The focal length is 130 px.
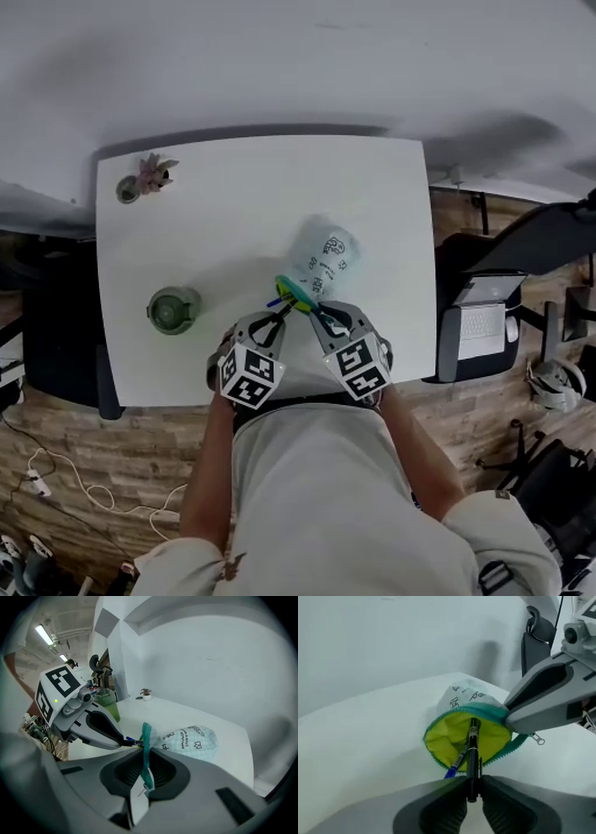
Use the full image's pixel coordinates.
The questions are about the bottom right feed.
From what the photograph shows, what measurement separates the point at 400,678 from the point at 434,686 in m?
0.18

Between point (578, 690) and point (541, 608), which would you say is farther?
point (541, 608)

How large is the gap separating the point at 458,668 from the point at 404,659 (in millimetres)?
312

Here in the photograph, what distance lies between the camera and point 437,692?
1.301 feet

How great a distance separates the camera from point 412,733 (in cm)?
24.1

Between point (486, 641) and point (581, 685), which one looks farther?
point (486, 641)

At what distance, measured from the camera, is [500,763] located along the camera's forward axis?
0.591 ft

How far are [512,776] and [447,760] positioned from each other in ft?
0.33

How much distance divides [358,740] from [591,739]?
0.54m

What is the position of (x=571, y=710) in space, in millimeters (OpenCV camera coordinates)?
(99, -4, 72)

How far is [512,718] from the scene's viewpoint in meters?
0.11

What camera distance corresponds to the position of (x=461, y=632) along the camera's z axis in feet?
1.90

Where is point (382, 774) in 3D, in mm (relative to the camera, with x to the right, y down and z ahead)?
(-94, 83, 169)

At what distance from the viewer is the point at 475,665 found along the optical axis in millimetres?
759

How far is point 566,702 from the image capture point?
7.0 centimetres

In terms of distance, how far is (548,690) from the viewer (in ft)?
0.30

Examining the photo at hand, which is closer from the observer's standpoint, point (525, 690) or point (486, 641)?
point (525, 690)
